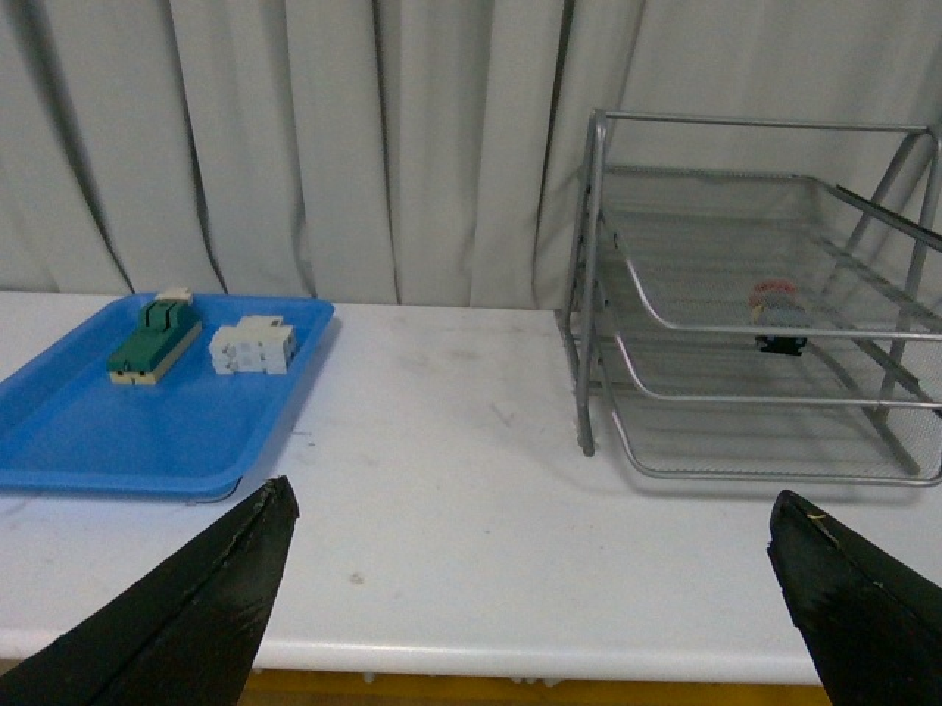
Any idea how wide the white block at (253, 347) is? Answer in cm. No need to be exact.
9 cm
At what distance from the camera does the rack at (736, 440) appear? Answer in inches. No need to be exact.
21 in
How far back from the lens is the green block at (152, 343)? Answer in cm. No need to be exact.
60 cm
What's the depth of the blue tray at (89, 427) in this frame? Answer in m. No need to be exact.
0.53 m
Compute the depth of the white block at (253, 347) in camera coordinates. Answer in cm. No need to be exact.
59 cm
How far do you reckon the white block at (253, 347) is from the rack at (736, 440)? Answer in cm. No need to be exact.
47 cm
